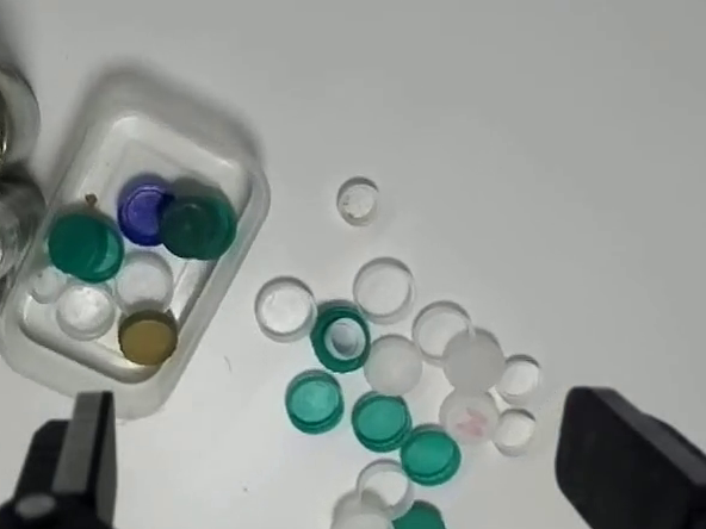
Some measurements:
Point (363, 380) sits 57.1 centimetres from the camera.
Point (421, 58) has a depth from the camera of 53.7 centimetres.
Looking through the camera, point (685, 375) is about 62.4 centimetres away.
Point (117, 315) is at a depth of 52.0 centimetres.
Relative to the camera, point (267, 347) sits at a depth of 55.1 centimetres.
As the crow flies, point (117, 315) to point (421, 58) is 25.1 centimetres.
